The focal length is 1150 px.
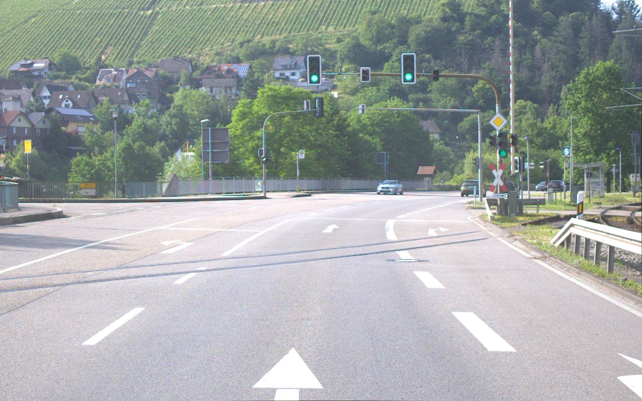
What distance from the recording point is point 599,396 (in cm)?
849

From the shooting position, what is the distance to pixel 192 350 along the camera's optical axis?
405 inches

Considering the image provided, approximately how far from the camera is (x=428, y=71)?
49.2 metres

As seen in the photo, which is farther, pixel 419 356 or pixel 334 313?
pixel 334 313

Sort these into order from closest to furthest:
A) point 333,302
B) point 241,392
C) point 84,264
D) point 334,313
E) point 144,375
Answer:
1. point 241,392
2. point 144,375
3. point 334,313
4. point 333,302
5. point 84,264

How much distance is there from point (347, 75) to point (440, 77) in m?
4.05

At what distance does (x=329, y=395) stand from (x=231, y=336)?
302cm

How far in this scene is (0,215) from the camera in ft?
117

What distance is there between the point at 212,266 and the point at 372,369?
1124 centimetres

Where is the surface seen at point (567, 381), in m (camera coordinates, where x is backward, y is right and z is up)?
(-9.07, 1.97, -1.46)

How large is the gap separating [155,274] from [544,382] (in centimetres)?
1031

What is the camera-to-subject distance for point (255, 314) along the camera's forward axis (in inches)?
515

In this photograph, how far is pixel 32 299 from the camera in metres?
14.2

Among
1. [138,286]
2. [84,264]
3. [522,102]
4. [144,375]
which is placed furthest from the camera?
[522,102]

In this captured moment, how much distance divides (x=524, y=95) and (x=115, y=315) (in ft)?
131

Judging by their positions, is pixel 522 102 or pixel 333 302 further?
pixel 522 102

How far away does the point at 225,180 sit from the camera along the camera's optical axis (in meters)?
78.6

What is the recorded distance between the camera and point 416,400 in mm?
8214

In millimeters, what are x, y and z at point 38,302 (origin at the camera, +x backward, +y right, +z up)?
(-14012, -3434, -1288)

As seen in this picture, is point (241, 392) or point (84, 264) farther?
point (84, 264)

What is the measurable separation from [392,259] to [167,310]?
34.1 feet

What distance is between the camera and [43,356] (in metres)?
9.85

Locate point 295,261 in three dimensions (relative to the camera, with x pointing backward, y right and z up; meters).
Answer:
(-22.07, -0.46, -1.25)
